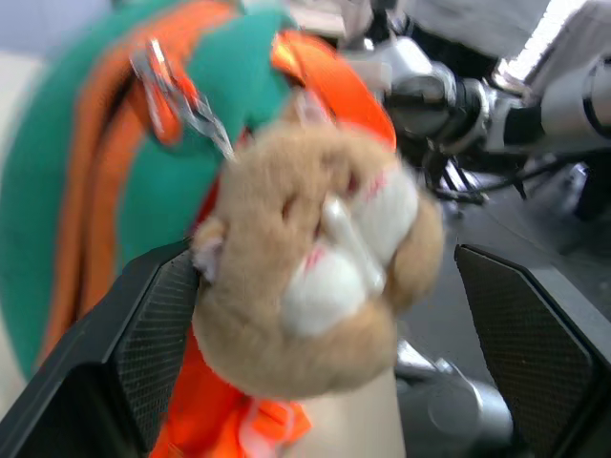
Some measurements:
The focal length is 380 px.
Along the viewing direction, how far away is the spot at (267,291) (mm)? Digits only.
86

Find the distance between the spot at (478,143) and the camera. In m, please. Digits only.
0.362

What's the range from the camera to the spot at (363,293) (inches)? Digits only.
3.6

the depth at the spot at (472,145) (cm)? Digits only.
36.3

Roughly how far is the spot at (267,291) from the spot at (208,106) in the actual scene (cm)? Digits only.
6.0

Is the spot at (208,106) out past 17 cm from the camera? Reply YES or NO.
NO

